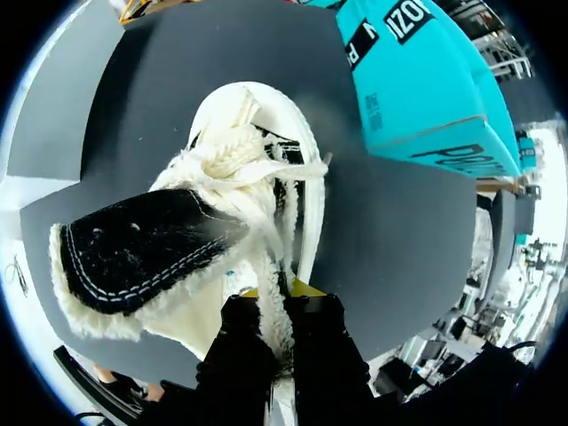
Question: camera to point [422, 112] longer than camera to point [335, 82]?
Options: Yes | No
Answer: No

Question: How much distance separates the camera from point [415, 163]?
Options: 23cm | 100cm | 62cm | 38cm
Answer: 23cm

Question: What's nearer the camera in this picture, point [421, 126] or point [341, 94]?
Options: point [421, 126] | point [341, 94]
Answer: point [421, 126]

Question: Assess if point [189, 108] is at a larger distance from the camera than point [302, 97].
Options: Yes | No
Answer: No

